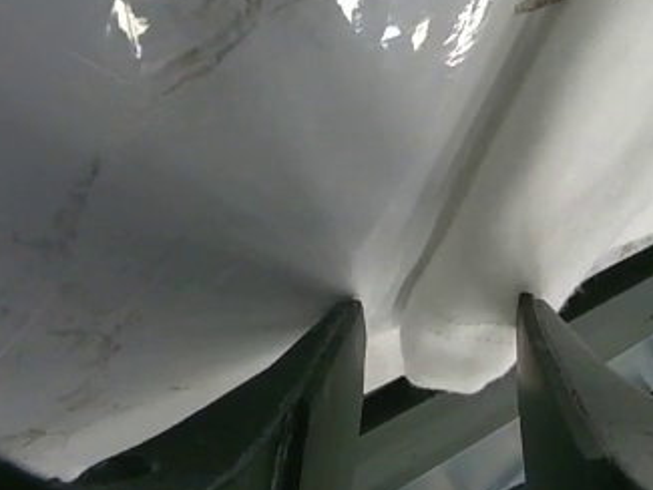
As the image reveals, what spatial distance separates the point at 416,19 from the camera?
87mm

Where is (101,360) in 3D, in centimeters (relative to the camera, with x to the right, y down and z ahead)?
(-3.1, 1.6, 11.7)

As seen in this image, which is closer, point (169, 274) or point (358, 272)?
point (169, 274)

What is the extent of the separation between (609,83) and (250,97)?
0.178 ft

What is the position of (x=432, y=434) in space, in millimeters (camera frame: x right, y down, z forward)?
(40, 70, 291)

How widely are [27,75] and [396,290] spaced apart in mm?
100

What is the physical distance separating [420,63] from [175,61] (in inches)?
1.28

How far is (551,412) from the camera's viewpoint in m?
0.09

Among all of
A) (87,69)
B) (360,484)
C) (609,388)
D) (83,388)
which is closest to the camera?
(87,69)

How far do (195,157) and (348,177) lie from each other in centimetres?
2.7

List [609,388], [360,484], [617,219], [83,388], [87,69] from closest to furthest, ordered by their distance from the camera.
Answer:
[87,69]
[609,388]
[83,388]
[617,219]
[360,484]

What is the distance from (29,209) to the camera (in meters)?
0.08

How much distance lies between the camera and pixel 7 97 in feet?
0.23

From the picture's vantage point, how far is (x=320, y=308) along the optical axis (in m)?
0.14

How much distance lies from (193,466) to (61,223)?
0.03 m

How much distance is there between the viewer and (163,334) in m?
0.12

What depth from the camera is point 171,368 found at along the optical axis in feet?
0.43

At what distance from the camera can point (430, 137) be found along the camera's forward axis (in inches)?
4.38

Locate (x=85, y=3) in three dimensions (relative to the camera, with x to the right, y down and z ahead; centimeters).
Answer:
(-1.9, -1.9, 6.4)

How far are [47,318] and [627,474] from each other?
70mm

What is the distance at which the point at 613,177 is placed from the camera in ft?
0.44

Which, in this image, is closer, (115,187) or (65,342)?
(115,187)

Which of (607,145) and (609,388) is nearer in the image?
(609,388)
